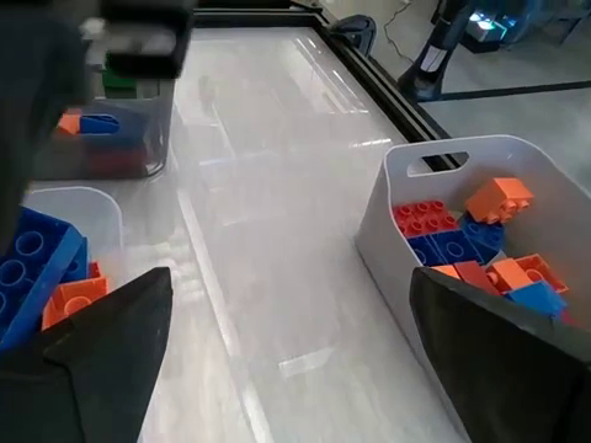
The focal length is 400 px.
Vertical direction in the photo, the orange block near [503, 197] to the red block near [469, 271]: down.
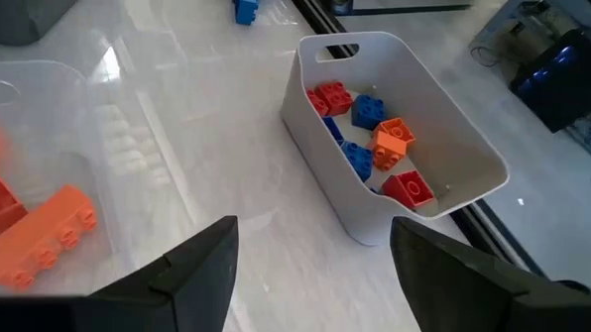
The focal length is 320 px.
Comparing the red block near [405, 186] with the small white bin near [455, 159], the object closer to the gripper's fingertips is the red block.
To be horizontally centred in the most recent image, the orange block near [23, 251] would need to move right.
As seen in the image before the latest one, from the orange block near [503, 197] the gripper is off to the left.
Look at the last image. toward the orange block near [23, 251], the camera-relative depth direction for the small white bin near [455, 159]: closer
